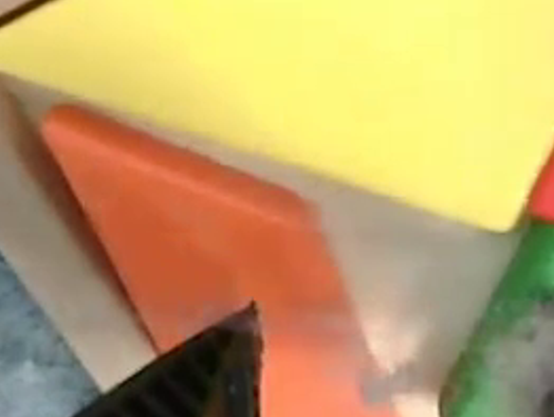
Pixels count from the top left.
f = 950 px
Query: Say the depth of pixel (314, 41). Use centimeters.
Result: 10.7 cm.
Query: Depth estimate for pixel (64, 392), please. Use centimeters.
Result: 14.4 cm.
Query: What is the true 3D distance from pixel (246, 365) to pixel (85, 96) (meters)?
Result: 0.038 m.
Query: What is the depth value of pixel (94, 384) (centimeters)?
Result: 14.4 cm.
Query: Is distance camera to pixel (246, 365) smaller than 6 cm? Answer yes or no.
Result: No.
